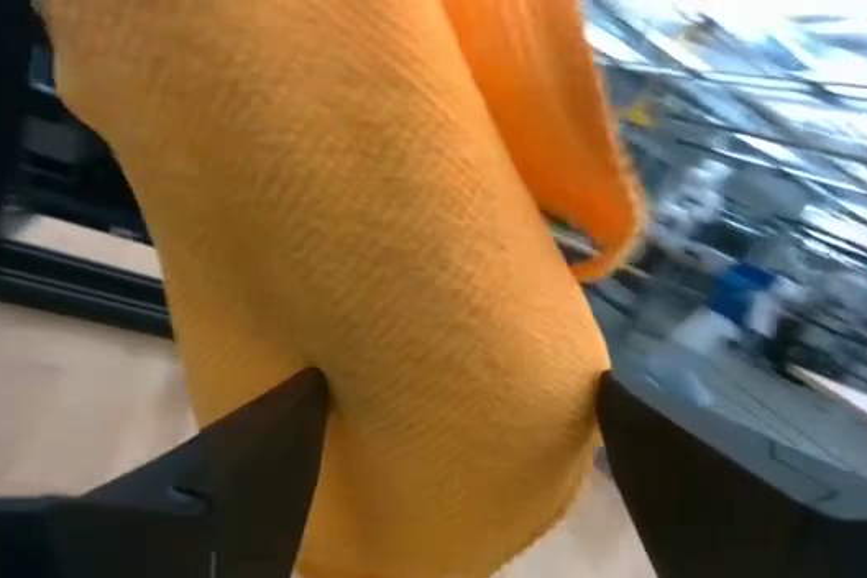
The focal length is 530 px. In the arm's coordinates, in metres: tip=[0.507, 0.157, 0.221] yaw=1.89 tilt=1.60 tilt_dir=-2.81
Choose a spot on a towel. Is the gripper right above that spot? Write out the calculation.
Towel: pixel (375, 281)
Where the gripper would land: (466, 388)
Gap right in the picture ≈ -0.025 m
Gap up in the picture ≈ -0.010 m, ignoring height (the point only appears above the landing spot because of the viewpoint)
Picture right, in the arm's axes = (cos(yaw), sin(yaw)) = (cos(1.89), sin(1.89)) = (-0.314, 0.949)
Picture up, in the arm's axes = (-sin(yaw), cos(yaw)) = (-0.949, -0.314)
Move = gap right * picture right + gap up * picture up = -0.025 * (-0.314, 0.949) + (-0.010) * (-0.949, -0.314) = (0.017, -0.021) m
New position = tip + move = (0.507, 0.157) + (0.017, -0.021) = (0.524, 0.136) m
Length of the move = sqrt(0.017^2 + (-0.021)^2) = 0.027 m
Lined up (within 0.02 m)? 0.027 >= 0.02, so no
